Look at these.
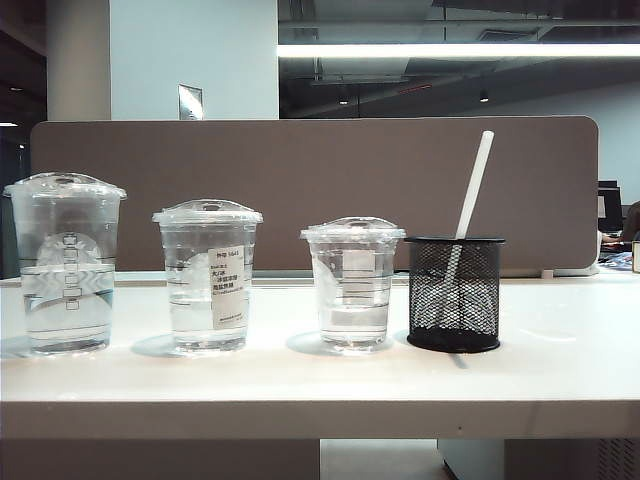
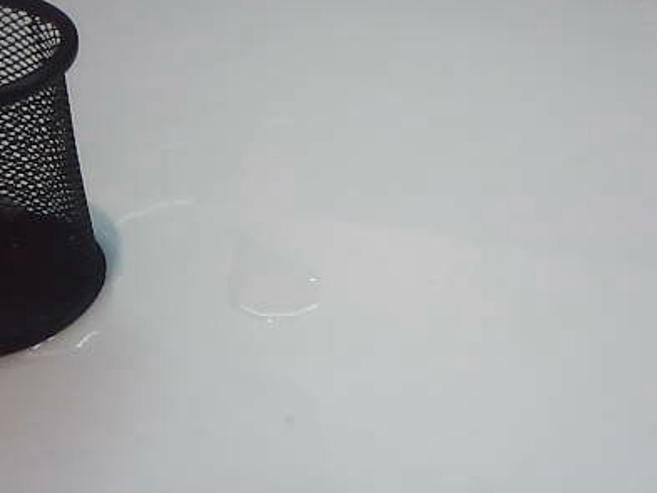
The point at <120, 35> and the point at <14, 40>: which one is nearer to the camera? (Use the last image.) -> the point at <14, 40>
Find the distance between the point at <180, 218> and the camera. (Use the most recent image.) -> roughly 34.1 cm
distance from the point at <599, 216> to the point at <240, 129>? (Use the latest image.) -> roughly 18.8 cm
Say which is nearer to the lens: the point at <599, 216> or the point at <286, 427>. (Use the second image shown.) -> the point at <286, 427>
